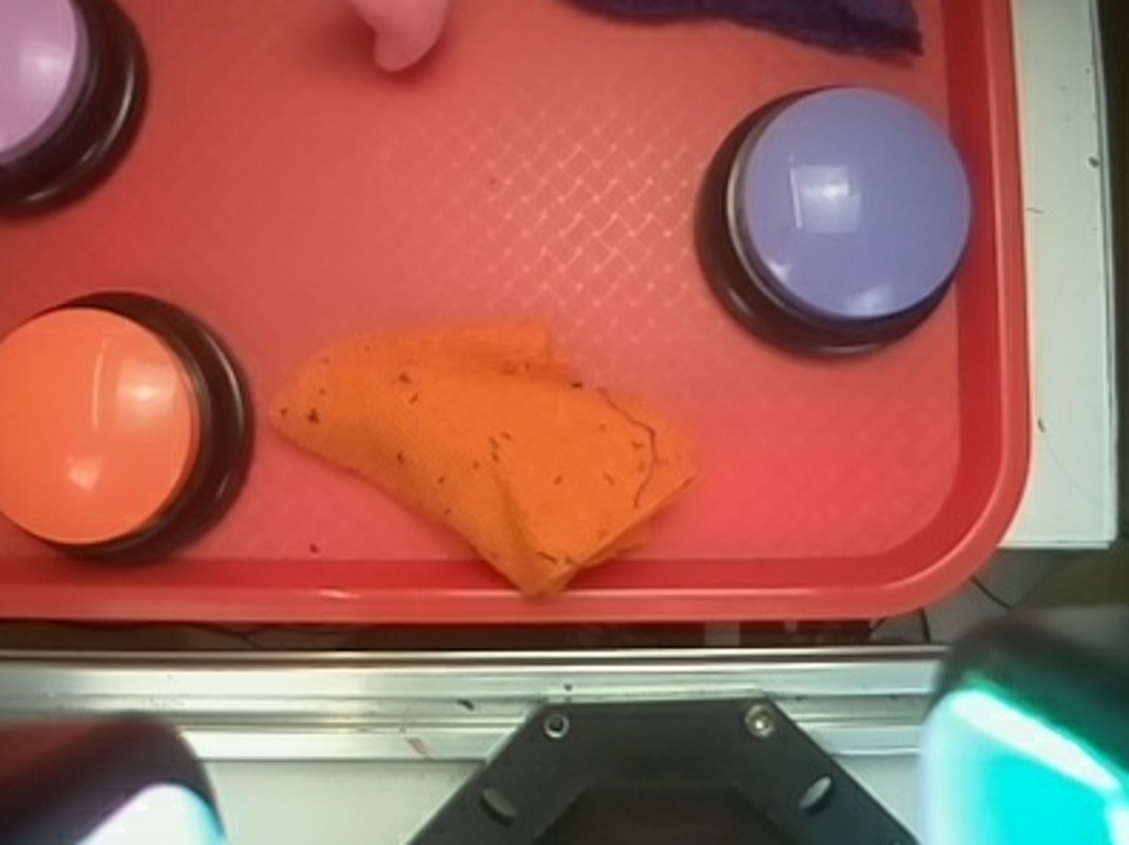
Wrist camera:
> Calculate the distance from the orange button @ (81, 425) to the lavender-blue button @ (851, 209). Answer in centimeters.
23.9 cm
> What depth does the camera see the lavender-blue button @ (851, 209) at, in centimeters?
28.3 cm
> Determine the physical width of the orange knitted cloth @ (493, 448). Answer in centimeters.
6.8 cm
> how long the orange knitted cloth @ (493, 448) in real life
Answer in centimeters.
10.6 cm
